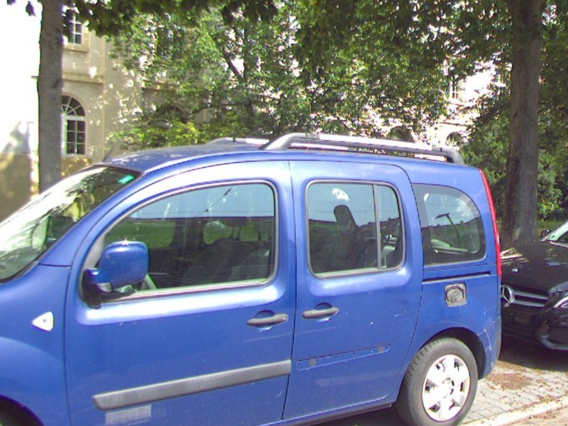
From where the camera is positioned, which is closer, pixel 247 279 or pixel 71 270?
pixel 71 270

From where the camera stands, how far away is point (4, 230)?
14.1 feet

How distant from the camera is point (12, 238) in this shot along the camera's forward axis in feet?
13.9

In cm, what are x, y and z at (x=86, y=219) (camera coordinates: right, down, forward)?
(-88, 3, 311)

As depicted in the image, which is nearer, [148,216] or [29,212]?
[148,216]

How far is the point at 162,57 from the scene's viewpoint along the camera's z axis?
22734 mm

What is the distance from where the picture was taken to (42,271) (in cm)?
295

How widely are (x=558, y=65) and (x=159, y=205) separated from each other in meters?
15.6

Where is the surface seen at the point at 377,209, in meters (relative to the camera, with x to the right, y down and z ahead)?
(0.56, -0.02, 3.76)

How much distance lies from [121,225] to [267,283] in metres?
2.27

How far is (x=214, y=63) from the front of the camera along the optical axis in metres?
22.6

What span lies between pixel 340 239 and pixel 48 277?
2.29m

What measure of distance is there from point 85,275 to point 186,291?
5.70ft

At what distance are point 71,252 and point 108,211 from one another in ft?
0.83

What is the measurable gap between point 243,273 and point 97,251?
111 centimetres

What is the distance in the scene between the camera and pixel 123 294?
4.48 meters

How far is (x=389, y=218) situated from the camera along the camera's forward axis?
4.28 meters

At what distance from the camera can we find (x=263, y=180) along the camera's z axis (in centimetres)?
342

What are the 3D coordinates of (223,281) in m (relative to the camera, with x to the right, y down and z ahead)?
(-0.38, 0.42, 4.29)

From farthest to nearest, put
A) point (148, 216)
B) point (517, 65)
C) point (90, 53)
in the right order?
point (90, 53) > point (517, 65) > point (148, 216)

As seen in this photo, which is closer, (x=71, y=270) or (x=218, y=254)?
(x=71, y=270)

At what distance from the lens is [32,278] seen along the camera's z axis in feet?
9.56

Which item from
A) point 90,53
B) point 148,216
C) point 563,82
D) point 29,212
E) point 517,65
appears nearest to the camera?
point 148,216
